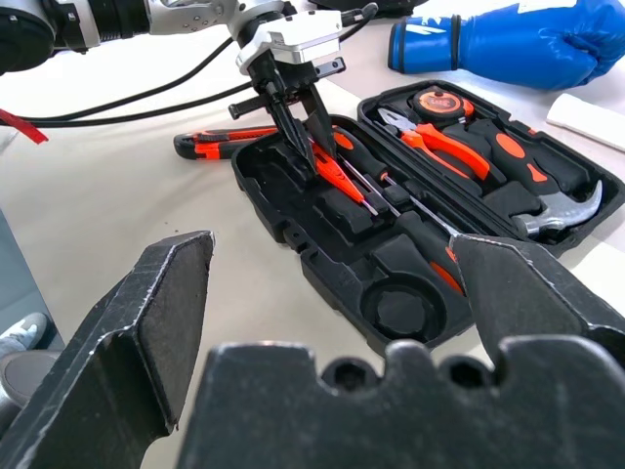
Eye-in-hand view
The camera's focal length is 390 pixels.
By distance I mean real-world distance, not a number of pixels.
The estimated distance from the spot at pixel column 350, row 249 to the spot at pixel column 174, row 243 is 22.1 cm.
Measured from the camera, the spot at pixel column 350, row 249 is 29.2 cm away.
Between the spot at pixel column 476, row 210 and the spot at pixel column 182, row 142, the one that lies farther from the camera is the spot at pixel column 182, row 142.
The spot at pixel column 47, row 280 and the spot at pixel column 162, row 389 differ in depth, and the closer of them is the spot at pixel column 162, row 389.
